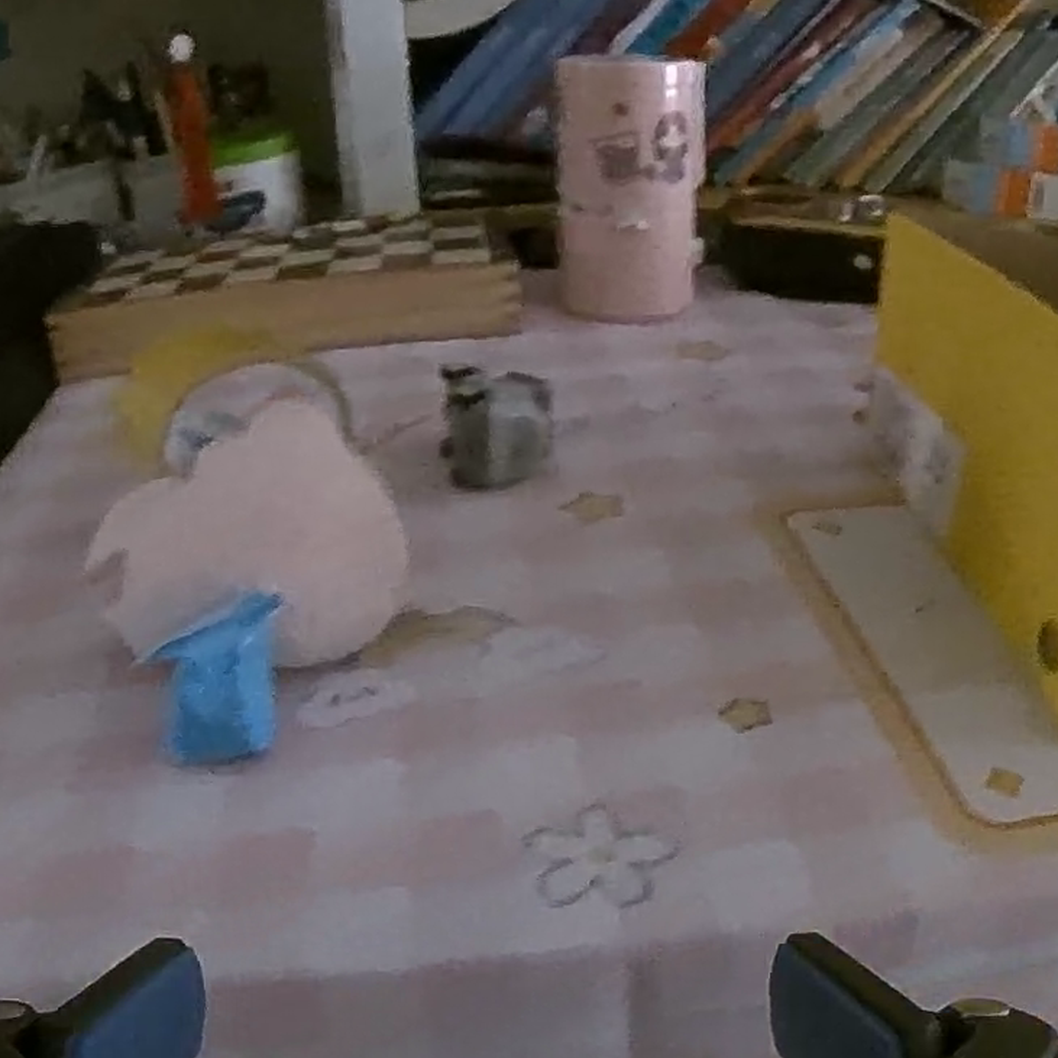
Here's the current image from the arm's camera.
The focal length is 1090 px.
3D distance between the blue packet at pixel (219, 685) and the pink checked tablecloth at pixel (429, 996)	4.4 inches
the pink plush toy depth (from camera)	12.5 inches
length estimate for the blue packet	1.9 inches
